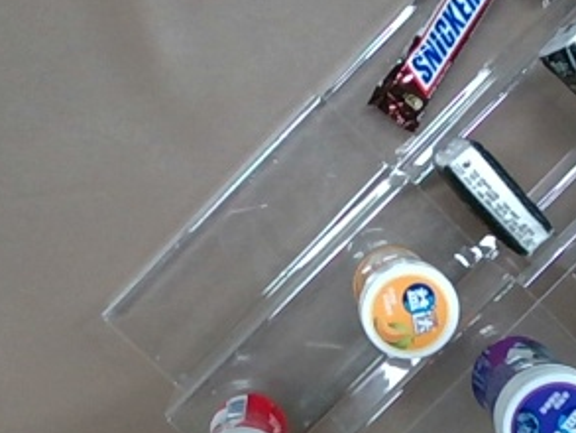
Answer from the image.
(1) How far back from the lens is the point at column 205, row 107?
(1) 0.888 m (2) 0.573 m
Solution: (2)
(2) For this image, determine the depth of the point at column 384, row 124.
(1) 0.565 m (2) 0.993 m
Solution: (1)
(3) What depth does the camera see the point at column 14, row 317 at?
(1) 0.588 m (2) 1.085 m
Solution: (1)
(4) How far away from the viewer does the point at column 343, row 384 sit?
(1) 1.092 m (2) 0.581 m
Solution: (2)
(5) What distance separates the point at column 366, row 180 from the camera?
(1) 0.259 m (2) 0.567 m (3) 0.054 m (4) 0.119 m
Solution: (2)
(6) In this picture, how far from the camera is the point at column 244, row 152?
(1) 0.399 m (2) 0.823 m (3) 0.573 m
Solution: (3)
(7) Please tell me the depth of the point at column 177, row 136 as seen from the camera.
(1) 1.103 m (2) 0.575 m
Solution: (2)
